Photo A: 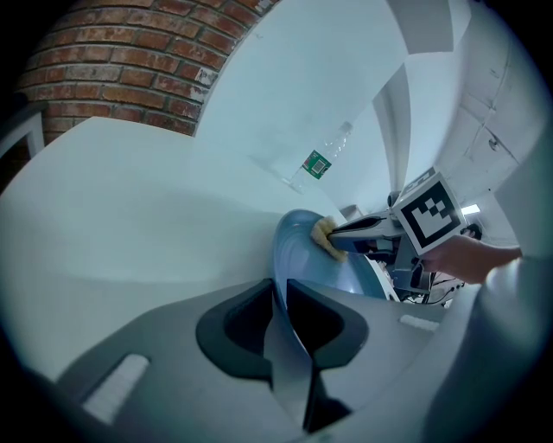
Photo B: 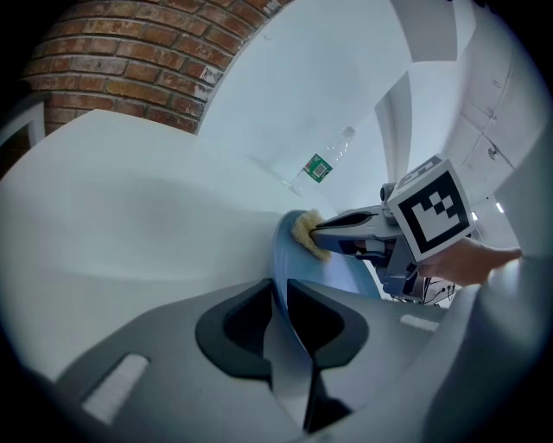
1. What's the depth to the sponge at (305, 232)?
About 0.195 metres.
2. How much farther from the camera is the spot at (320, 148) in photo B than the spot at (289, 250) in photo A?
0.233 metres.
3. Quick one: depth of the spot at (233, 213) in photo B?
About 0.165 metres.
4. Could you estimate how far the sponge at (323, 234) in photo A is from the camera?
About 0.221 metres.
